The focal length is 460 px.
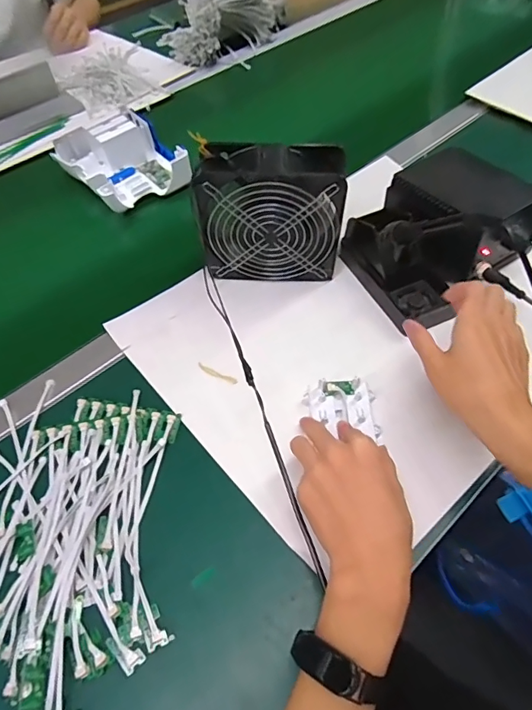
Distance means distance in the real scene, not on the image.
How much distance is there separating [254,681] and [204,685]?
3.7 centimetres

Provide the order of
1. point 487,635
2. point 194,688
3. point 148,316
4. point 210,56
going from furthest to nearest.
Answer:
point 210,56, point 487,635, point 148,316, point 194,688

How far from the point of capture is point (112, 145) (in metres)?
0.651

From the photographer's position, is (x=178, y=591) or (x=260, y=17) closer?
(x=178, y=591)

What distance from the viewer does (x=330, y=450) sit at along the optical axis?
0.350 metres

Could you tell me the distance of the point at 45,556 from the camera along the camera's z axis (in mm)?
381

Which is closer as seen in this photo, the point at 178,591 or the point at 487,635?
the point at 178,591

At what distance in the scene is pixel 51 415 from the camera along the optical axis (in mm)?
457

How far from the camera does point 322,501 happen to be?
33.6 cm

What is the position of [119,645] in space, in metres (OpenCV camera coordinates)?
(-0.110, 0.219, 0.346)

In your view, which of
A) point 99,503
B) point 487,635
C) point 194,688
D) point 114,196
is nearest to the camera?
point 194,688

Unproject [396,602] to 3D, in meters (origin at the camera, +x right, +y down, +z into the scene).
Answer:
(0.086, 0.163, 0.302)

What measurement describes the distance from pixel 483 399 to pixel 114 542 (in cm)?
32.6

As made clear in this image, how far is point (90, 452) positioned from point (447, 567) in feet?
2.118

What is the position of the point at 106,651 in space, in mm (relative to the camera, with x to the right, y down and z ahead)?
(-120, 223, 344)

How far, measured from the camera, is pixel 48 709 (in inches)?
12.78

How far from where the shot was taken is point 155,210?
667 mm

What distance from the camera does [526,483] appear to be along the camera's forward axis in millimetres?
352

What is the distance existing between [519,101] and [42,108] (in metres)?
0.862

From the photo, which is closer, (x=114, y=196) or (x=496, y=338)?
(x=496, y=338)

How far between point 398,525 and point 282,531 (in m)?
0.104

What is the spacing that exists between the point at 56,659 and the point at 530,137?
87.0cm

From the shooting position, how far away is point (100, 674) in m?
0.338
